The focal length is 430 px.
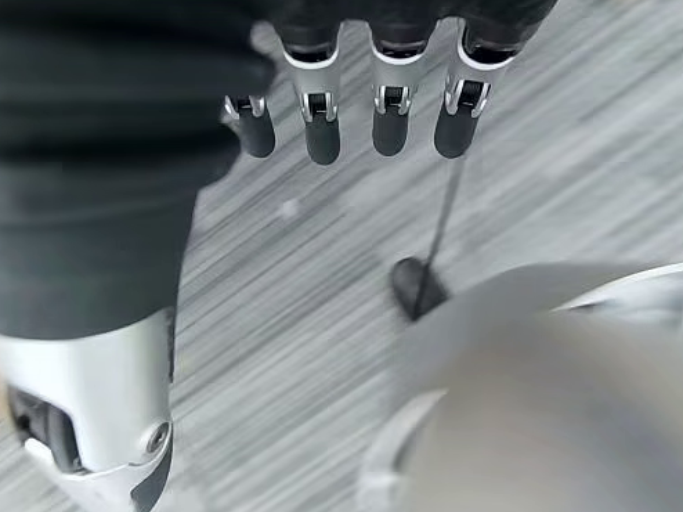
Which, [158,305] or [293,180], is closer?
[158,305]

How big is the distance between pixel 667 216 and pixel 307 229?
469 mm

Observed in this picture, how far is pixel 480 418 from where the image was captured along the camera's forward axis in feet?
0.528

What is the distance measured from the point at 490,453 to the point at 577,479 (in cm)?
2.5

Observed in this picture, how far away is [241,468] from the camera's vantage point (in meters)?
0.647

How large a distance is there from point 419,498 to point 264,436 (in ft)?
1.788

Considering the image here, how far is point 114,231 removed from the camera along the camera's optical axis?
0.062 metres

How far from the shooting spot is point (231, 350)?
2.195ft

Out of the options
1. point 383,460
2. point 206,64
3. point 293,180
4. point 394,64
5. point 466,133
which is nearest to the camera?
point 206,64

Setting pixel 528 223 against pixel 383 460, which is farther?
pixel 528 223

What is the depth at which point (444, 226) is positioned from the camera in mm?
636

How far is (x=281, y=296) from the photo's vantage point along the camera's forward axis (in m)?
0.665

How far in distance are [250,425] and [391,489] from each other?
20.79 inches

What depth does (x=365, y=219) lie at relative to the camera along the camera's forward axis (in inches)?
25.87

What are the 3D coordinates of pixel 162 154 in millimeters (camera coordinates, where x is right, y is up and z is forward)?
(-26, 14, 61)

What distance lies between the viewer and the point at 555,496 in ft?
0.442

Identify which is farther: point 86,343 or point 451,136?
point 451,136

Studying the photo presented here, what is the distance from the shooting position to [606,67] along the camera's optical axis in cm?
62.0

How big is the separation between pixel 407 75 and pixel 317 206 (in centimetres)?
52.5

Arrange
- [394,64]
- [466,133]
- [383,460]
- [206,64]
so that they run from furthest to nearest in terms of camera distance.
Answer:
[383,460] → [466,133] → [394,64] → [206,64]

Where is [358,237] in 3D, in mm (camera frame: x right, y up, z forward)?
(25, 28, 656)

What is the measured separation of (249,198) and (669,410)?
0.616 meters

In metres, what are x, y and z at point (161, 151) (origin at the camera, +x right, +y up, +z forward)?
(-0.026, 0.015, 0.060)
